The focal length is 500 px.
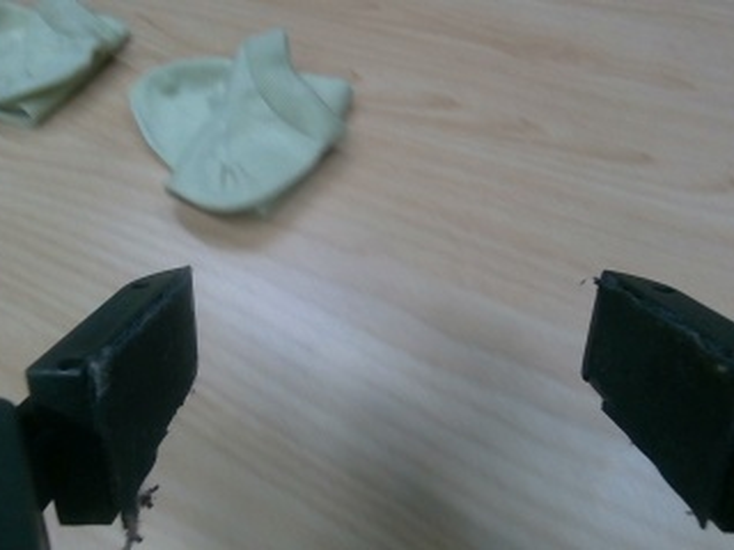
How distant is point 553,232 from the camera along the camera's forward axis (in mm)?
193

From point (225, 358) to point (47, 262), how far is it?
83mm

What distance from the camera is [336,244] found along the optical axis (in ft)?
0.616

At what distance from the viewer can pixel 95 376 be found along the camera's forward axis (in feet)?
0.202

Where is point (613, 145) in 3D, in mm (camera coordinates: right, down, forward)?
(106, -56, 219)

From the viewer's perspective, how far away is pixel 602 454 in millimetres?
147

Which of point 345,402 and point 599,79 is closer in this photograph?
point 345,402

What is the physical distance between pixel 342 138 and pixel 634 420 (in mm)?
169

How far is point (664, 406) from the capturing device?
0.078m

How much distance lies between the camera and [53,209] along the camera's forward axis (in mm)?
195

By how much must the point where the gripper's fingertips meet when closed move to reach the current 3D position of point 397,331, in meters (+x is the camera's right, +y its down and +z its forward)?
(0.007, 0.012, 0.055)

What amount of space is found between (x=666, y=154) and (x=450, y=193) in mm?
96

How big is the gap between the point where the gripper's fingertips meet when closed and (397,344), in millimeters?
56

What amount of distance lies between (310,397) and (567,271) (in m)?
0.102

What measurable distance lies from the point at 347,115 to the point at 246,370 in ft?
0.414

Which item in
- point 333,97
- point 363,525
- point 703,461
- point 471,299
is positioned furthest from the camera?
point 333,97

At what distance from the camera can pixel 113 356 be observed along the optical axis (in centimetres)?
6.6

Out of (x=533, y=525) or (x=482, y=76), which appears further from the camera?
(x=482, y=76)

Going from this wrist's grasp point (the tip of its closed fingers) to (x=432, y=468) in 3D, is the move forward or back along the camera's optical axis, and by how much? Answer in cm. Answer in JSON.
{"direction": "forward", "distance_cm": 3.1}

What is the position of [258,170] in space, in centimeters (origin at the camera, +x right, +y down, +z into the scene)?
(-4.3, -4.1, 19.2)

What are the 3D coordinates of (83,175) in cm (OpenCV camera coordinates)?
(-12.1, -4.3, 20.6)

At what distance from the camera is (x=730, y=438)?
67 millimetres

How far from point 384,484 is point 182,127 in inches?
6.72

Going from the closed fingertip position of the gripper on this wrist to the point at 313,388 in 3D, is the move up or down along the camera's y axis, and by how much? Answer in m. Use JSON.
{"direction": "down", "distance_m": 0.029}

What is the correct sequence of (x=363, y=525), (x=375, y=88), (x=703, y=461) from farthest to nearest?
1. (x=375, y=88)
2. (x=363, y=525)
3. (x=703, y=461)

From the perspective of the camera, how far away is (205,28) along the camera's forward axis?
0.267 metres

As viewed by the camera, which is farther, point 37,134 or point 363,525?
point 37,134
